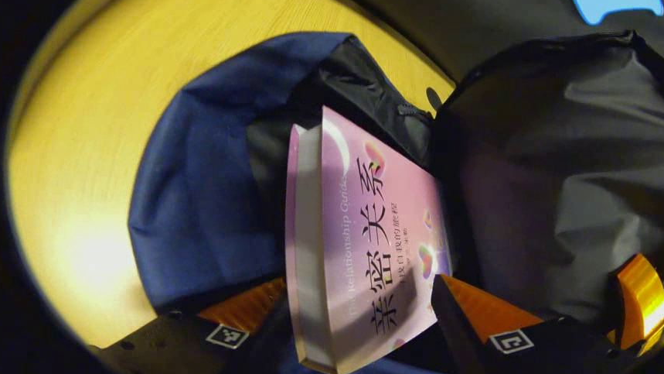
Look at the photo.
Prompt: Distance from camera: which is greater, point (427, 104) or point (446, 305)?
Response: Point (427, 104) is the farther one.

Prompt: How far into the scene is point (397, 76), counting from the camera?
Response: 311 millimetres from the camera.

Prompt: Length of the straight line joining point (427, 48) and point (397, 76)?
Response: Roughly 164 millimetres in a straight line.

